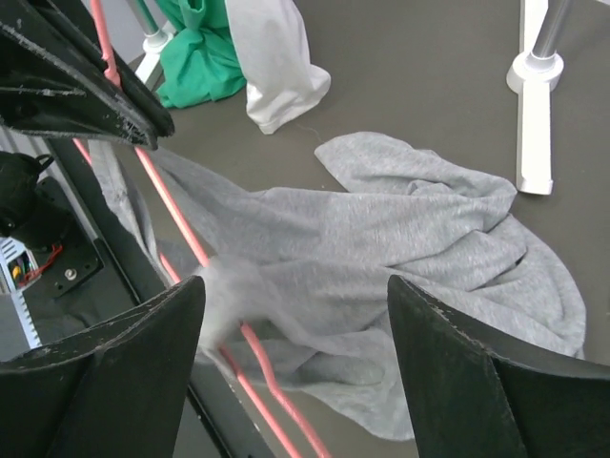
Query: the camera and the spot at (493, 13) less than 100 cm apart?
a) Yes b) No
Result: a
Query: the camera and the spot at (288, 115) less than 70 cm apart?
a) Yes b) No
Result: a
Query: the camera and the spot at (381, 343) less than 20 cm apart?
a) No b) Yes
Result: a
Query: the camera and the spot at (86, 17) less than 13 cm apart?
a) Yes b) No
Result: b
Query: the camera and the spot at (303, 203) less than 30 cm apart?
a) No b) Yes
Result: a
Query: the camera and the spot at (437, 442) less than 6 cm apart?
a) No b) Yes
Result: a
